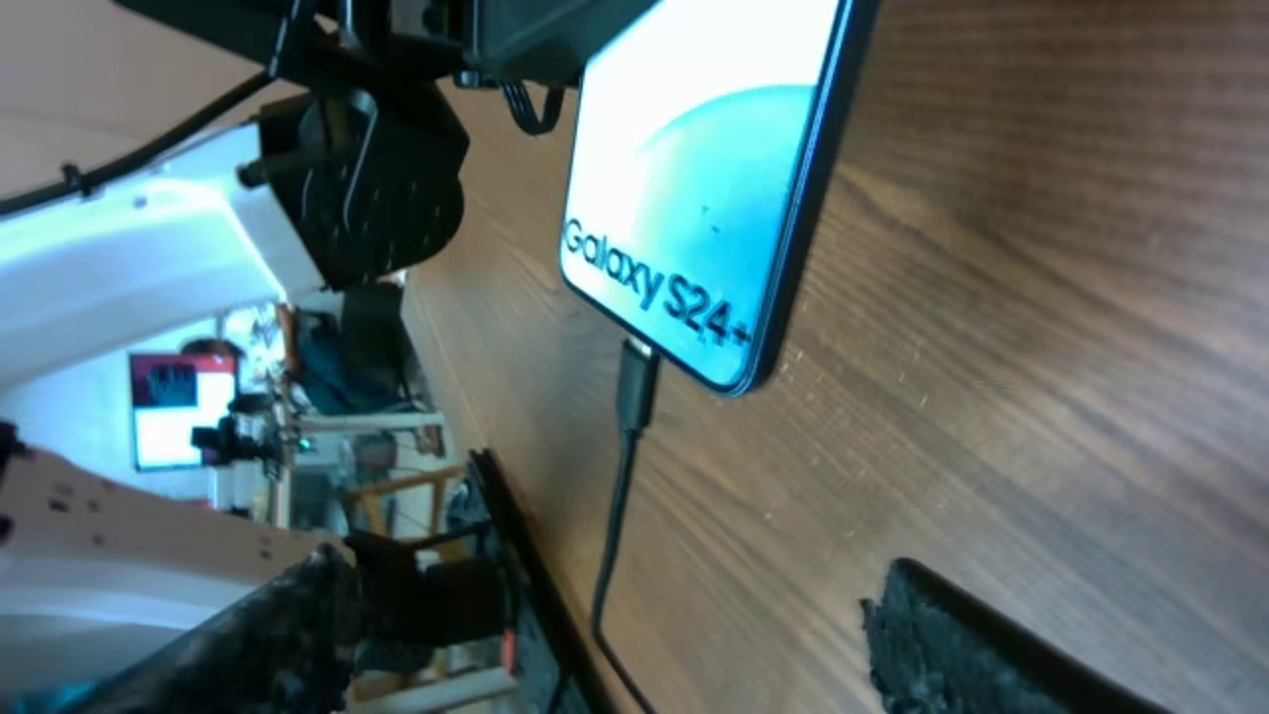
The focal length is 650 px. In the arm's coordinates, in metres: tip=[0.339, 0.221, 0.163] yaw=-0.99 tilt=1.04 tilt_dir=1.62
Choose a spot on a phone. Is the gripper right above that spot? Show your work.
Phone: at (720, 82)
Going straight down, the gripper lands at: (1108, 481)
Error right in the image ≈ -0.008 m
Error up in the image ≈ 0.086 m
Image right, in the arm's axes = (cos(yaw), sin(yaw)) = (cos(-0.99), sin(-0.99)) = (0.549, -0.836)
Image up, in the arm's axes = (-sin(yaw), cos(yaw)) = (0.836, 0.549)
Move = error right × image right + error up × image up = -0.008 × (0.549, -0.836) + 0.086 × (0.836, 0.549) = (0.068, 0.054) m
New position = tip + move = (0.339, 0.221) + (0.068, 0.054) = (0.407, 0.275) m
Length of the move = √(0.068² + 0.054²) = 0.087 m
Lined up (within 0.02 m)? 0.087 ≥ 0.02, so no
